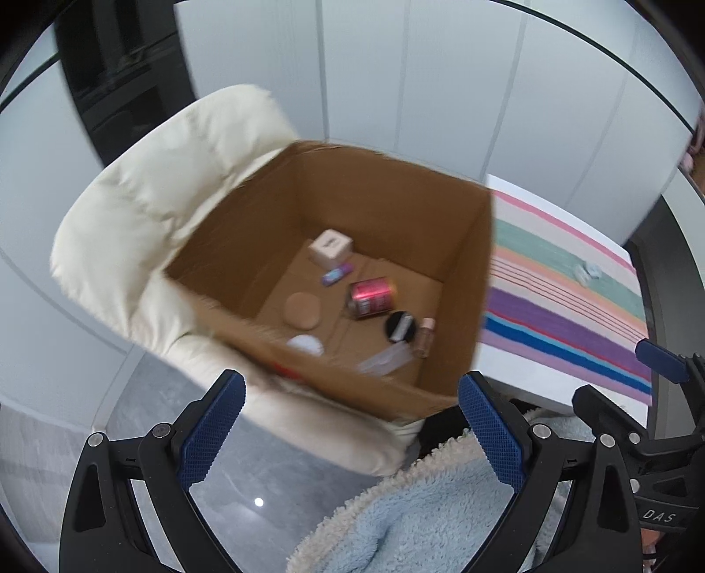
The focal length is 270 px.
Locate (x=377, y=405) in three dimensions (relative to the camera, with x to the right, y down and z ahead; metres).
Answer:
(0.029, 0.115, 0.274)

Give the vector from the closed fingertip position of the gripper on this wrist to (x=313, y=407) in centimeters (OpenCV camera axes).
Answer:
(-4.1, 8.5, 14.9)

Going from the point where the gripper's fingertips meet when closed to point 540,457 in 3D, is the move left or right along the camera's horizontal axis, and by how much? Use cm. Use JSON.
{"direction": "right", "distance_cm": 5.3}

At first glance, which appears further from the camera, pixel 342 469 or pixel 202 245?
pixel 342 469

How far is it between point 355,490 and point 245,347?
605 millimetres

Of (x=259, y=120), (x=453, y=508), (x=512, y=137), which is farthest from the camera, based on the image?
(x=512, y=137)

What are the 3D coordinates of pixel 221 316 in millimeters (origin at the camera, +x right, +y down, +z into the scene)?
(-113, 16, 216)

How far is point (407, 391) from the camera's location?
0.587 ft

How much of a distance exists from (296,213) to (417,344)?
0.985 feet

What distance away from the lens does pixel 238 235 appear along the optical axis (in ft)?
1.095

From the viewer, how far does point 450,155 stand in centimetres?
115.1

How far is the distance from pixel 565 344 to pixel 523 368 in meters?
0.117

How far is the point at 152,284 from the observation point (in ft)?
1.017

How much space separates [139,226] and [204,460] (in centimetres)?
37.4

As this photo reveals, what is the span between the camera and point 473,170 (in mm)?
1153

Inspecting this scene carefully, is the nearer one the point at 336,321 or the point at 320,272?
the point at 336,321

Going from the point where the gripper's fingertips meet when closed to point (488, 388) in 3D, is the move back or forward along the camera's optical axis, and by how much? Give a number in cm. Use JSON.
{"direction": "back", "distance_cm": 3.8}

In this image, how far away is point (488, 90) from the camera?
0.773 m

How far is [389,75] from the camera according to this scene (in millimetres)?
925

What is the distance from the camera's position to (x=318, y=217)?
18.52 inches

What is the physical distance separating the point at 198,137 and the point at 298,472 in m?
0.849

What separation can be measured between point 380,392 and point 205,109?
1.695 ft

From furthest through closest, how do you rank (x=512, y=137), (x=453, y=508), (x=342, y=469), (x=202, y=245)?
1. (x=512, y=137)
2. (x=342, y=469)
3. (x=202, y=245)
4. (x=453, y=508)

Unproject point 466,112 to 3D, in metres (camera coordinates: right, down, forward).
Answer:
(0.517, -0.828, 0.917)

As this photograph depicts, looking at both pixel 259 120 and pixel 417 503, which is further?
pixel 259 120

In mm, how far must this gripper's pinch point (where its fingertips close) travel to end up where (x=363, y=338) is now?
292

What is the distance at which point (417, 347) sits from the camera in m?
0.397
